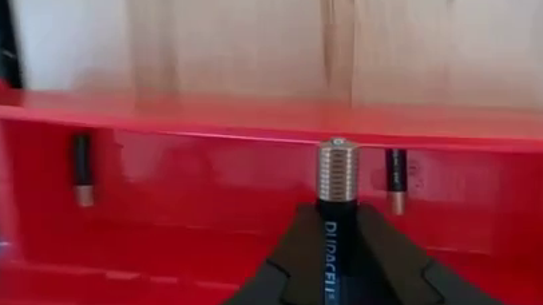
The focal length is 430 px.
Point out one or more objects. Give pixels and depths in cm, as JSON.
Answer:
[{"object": "red tray", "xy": [206, 199], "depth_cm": 25.3}]

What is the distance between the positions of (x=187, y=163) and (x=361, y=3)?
12.7 centimetres

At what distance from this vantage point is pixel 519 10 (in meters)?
0.198

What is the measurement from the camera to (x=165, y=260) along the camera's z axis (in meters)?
0.228

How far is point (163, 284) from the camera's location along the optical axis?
21.0cm

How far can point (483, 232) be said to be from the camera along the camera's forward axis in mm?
227

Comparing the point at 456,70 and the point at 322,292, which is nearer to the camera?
the point at 322,292

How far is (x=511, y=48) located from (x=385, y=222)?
15.6 centimetres

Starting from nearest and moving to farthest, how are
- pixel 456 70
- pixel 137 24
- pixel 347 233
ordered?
pixel 347 233, pixel 456 70, pixel 137 24

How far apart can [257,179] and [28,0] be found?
160mm

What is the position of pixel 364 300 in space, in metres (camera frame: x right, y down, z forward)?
(0.018, 0.029, 0.084)

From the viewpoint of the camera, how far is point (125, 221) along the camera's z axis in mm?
265

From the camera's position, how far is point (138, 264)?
0.740ft

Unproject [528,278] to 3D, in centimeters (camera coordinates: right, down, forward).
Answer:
(13.2, 6.5, 21.3)

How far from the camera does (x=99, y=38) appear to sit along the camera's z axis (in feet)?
0.797

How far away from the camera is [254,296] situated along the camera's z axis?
6.3cm

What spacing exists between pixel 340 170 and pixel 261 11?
5.92 inches

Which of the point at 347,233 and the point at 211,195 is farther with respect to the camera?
the point at 211,195
